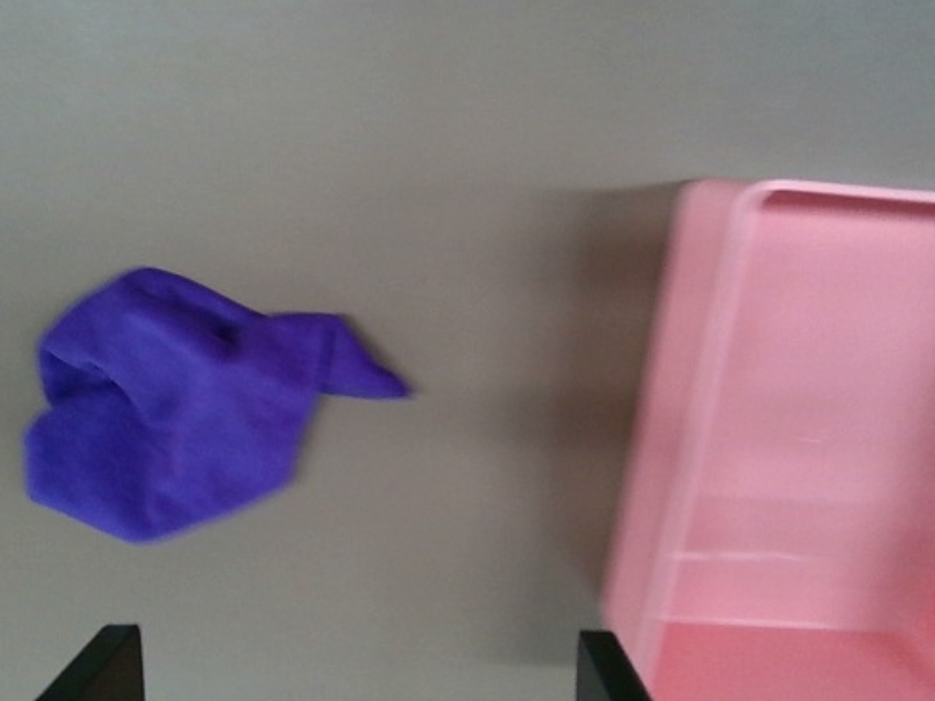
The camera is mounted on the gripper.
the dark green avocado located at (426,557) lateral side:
dark green avocado not found
